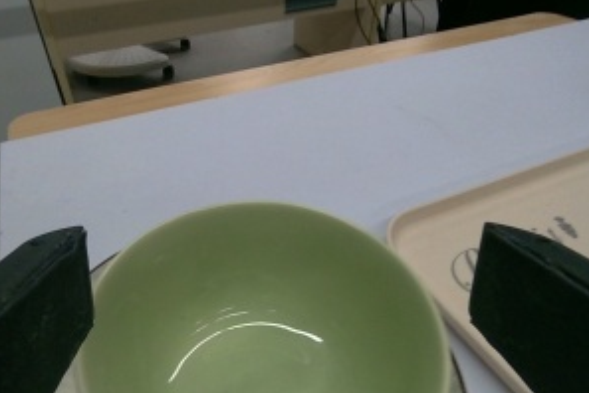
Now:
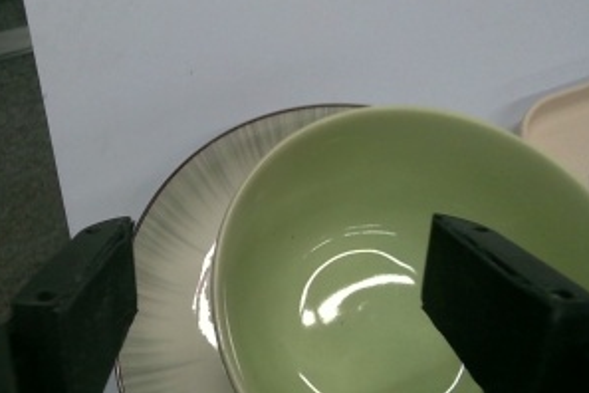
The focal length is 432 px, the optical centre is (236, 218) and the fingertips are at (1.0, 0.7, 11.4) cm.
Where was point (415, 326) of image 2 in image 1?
[294, 391]
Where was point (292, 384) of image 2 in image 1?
out of view
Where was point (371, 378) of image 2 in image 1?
out of view
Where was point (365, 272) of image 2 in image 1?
[247, 344]
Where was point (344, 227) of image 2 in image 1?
[226, 307]
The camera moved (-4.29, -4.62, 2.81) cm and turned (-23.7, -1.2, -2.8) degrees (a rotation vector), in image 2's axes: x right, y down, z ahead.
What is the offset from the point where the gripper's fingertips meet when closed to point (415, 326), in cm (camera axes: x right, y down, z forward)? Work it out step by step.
Match in image 1: (294, 391)
Lens distortion: small
Without the rotation = (294, 391) rotated by (23.7, 1.2, 2.8) degrees = (295, 207)
Disparity in x = 295 − 415 = -120 px
Pixels from centre = 295 − 236 = 59 px
Depth = (focal length × move right − pixels from centre × move ahead) ÷ disparity = (432 × (-4.29) − 59 × 2.81) ÷ (-120) = (-1853.28 − 165.79) ÷ (-120) = -2019.07 ÷ (-120) = 16.8 cm
Right of the camera = (x − centre x) × depth ÷ focal length = (415 − 236) × 16.8 ÷ 432 = 7.0 cm
Down from the camera = (y − centre y) × depth ÷ focal length = (326 − 218) × 16.8 ÷ 432 = 4.2 cm
From the fingertips = (right, down, depth) − fingertips = (7.0, 4.2, 16.8) − (1.0, 0.7, 11.4) = (6.0, 3.5, 5.4) cm
Between the fingers? no
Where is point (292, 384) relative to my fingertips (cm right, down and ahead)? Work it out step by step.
Match in image 1: out of view, so can't triangulate
Estimated depth ≈ 15.4 cm
Right of the camera = (x − centre x) × depth ÷ focal length = (292 − 236) × 15.4 ÷ 432 = 2.0 cm
Down from the camera = (y − centre y) × depth ÷ focal length = (384 − 218) × 15.4 ÷ 432 = 5.9 cm
From the fingertips = (right, down, depth) − fingertips = (2.0, 5.9, 15.4) − (1.0, 0.7, 11.4) = (1.0, 5.2, 4.0) cm
Between the fingers? no
